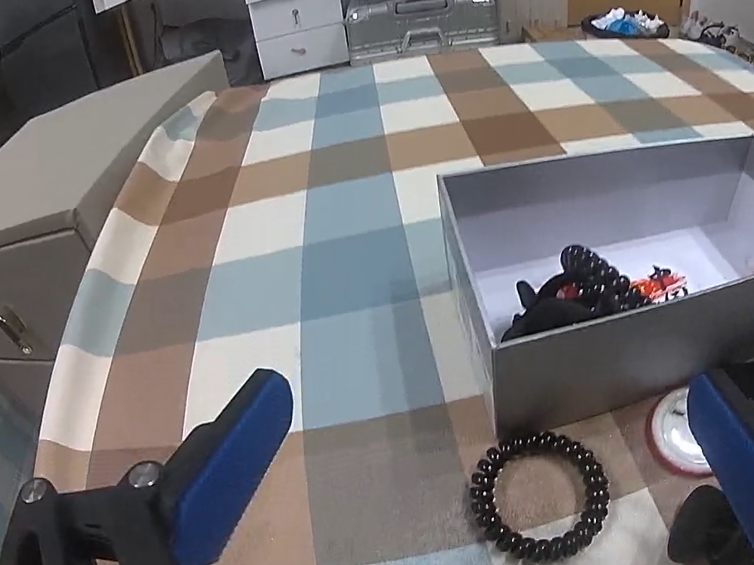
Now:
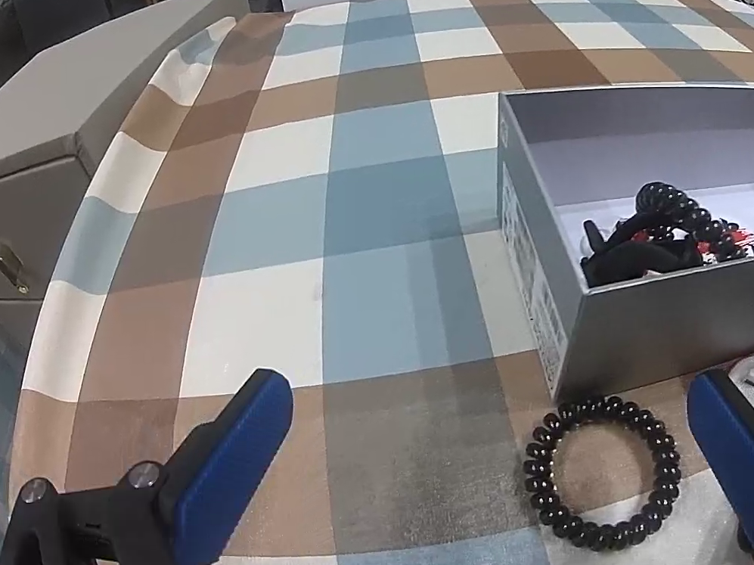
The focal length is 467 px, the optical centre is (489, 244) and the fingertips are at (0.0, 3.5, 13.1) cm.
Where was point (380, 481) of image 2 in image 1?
[351, 508]
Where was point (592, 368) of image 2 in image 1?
[523, 408]
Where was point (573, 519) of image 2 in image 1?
[513, 536]
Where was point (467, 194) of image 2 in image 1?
[423, 260]
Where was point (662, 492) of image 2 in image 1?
[592, 512]
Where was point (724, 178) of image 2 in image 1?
[661, 226]
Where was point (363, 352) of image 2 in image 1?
[335, 401]
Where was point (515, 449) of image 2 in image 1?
[464, 479]
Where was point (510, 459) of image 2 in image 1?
[459, 487]
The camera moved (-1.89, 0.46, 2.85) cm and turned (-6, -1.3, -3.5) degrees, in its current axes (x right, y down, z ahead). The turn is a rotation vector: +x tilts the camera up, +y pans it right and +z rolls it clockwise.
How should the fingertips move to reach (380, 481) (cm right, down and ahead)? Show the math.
In image 1: (351, 508)
Lens distortion: too large to triangulate
Estimated depth ≈ 13.2 cm
Right of the camera ≈ -3.5 cm
Down from the camera ≈ 7.5 cm
From the fingertips = (right, down, depth) − fingertips = (-3.5, 7.5, 13.2) − (0.0, 3.5, 13.1) = (-3.5, 4.0, 0.1) cm
Between the fingers? no
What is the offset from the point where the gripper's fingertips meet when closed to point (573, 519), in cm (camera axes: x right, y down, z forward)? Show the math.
In image 1: (513, 536)
Lens distortion: too large to triangulate
Estimated depth ≈ 11.8 cm
Right of the camera ≈ 2.5 cm
Down from the camera ≈ 8.1 cm
From the fingertips = (right, down, depth) − fingertips = (2.5, 8.1, 11.8) − (0.0, 3.5, 13.1) = (2.5, 4.6, -1.3) cm
Between the fingers? no
